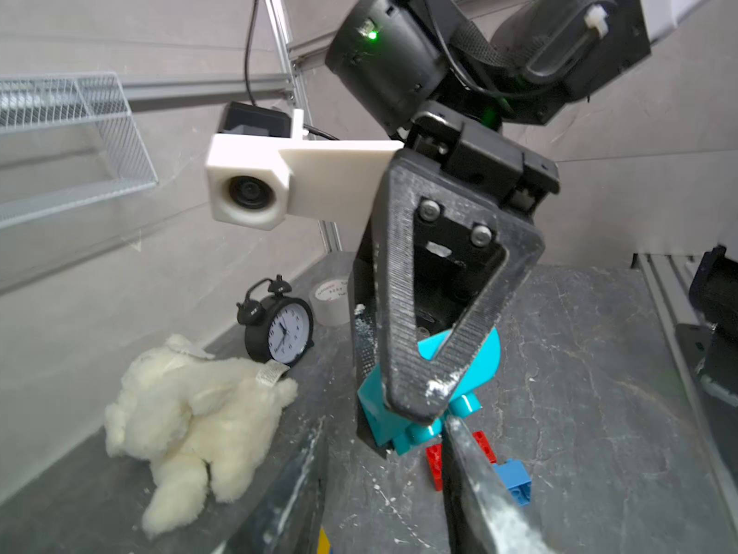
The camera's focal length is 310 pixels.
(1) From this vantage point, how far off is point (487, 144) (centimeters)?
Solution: 11.2 cm
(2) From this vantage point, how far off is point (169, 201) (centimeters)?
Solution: 57.2 cm
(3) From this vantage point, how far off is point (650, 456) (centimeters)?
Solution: 28.9 cm
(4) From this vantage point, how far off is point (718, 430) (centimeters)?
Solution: 29.2 cm
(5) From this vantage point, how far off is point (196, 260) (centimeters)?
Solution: 61.8 cm
